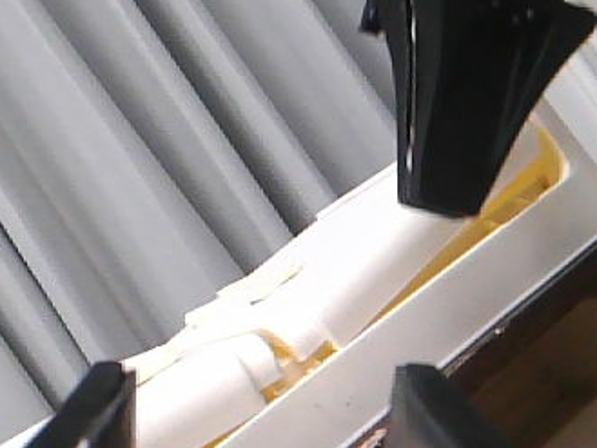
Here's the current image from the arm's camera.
### Quick one: depth of point (302, 278)?
(a) 0.20 m
(b) 0.35 m
(b) 0.35 m

### Check the photo: how much farther is point (15, 46) than point (420, 282)?
(a) 1.51 m
(b) 0.51 m
(c) 0.30 m
(d) 0.88 m
(b) 0.51 m

### I'd like to know the distance between point (302, 278) and point (490, 207).
(a) 0.08 m
(b) 0.03 m
(c) 0.05 m
(a) 0.08 m

### Give an estimate of the distance between point (352, 303) and point (420, 282).
(a) 0.03 m
(b) 0.02 m
(a) 0.03 m

### I want to know how far point (352, 303) is from the camera.
(a) 0.33 m
(b) 0.06 m
(c) 0.11 m
(d) 0.19 m
(a) 0.33 m

### Give me the direct distance from point (15, 46) to point (503, 298).
(a) 0.31 m
(b) 0.65 m
(c) 1.37 m
(d) 2.86 m
(b) 0.65 m

### Quick one: depth of point (490, 207)?
(a) 0.36 m
(b) 0.18 m
(c) 0.09 m
(a) 0.36 m

